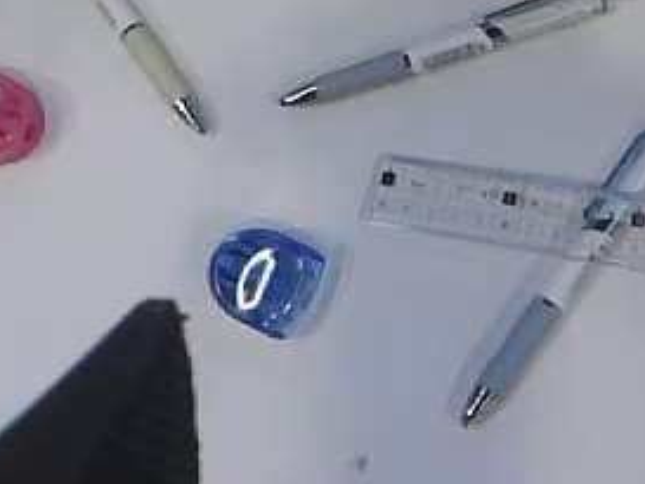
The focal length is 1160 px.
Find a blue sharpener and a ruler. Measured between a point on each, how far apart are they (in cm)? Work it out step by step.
Blue sharpener: at (270, 282), depth ≈ 43.5 cm
Ruler: at (575, 208), depth ≈ 44.7 cm
Gap in the image plane ≈ 11.9 cm
Depth gap = 44.7 - 43.5 = 1.2 cm
Distance = √(gap in the image plane² + depth gap²) = √(11.9² + 1.2²) = 12.0 cm
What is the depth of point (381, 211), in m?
0.458
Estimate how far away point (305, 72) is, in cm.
47.9
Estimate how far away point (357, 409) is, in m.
0.437
